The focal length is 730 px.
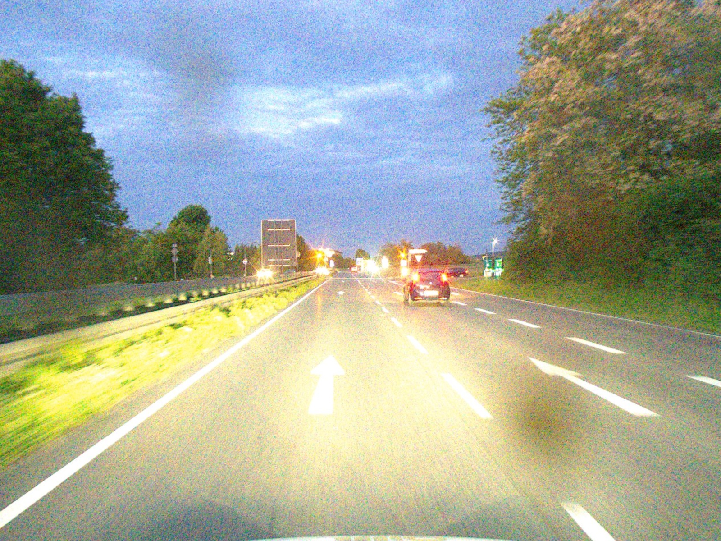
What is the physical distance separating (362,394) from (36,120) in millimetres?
34596

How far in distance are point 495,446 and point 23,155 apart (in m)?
35.7

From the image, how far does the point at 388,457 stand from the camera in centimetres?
599

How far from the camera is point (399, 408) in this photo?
8.14 metres

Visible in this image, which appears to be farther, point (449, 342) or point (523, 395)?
point (449, 342)

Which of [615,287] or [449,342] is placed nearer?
[449,342]

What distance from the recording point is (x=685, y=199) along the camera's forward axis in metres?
28.8

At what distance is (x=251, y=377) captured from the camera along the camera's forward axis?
10.5m

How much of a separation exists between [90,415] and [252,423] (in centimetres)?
159

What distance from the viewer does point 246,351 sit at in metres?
13.5

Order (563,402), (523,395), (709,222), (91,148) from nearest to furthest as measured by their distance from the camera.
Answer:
(563,402) → (523,395) → (709,222) → (91,148)

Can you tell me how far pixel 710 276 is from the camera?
87.6 feet

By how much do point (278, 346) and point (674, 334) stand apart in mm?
9659

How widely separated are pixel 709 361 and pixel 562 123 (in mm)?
25817

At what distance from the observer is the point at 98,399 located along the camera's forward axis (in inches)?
289

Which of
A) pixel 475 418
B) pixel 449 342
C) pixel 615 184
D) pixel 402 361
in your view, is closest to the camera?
pixel 475 418

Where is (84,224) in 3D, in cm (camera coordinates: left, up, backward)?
(1641, 258, -4305)

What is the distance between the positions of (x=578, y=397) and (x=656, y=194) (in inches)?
926

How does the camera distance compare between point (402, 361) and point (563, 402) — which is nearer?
point (563, 402)

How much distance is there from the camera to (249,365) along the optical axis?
11.7m

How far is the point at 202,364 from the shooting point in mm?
11688

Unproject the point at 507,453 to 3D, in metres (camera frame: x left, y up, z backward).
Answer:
(-1.24, -1.47, -6.17)

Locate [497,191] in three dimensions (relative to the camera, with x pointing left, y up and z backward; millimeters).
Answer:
(-9280, 5080, -49350)
